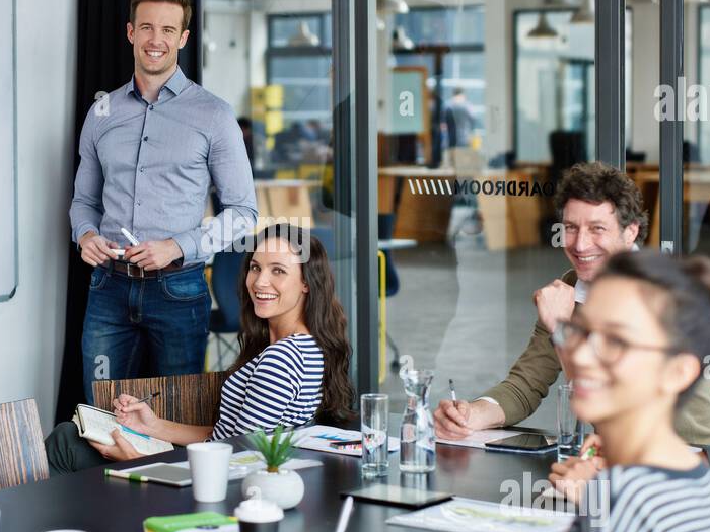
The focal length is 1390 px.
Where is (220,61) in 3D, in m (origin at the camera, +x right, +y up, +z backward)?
(-0.53, 0.81, -5.48)

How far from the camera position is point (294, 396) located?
3.42 metres

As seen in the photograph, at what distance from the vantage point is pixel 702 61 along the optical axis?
540 inches

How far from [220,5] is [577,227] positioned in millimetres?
2554

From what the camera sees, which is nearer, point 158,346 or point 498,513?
point 498,513

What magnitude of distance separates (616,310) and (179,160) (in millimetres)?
2951

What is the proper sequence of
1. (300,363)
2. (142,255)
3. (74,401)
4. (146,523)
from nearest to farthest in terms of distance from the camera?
(146,523) < (300,363) < (142,255) < (74,401)

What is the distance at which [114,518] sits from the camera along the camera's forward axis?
2437 millimetres

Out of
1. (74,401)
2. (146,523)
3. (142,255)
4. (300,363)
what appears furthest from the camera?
(74,401)

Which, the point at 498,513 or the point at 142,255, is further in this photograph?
the point at 142,255

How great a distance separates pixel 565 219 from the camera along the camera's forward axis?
3366mm

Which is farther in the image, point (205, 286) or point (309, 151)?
point (309, 151)

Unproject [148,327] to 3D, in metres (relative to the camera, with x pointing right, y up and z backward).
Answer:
(-0.68, -0.20, -4.55)

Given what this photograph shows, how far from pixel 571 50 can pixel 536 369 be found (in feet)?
38.4

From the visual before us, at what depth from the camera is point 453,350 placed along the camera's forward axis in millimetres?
5990

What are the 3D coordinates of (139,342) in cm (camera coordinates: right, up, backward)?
(-72, -25, -462)

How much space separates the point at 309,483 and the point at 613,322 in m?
1.09

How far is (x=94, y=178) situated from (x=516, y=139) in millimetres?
8637

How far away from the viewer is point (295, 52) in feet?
17.1

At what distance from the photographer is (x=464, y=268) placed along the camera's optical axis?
5.85 metres

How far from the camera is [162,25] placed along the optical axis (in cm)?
446

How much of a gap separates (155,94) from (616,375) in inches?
122

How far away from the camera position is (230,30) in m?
5.57
